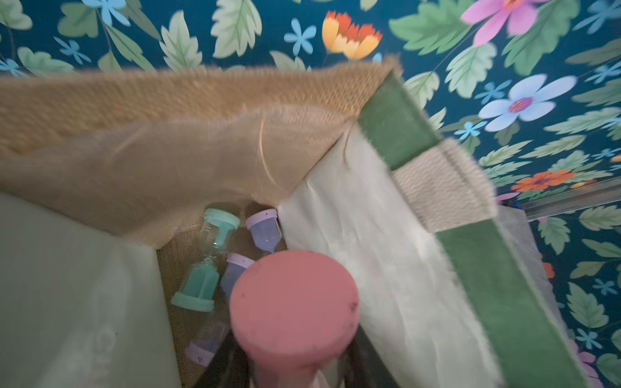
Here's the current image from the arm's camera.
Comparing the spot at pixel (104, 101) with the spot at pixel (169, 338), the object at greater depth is the spot at pixel (169, 338).
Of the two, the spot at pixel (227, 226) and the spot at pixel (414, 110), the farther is the spot at pixel (227, 226).
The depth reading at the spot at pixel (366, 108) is 4.8 inches.
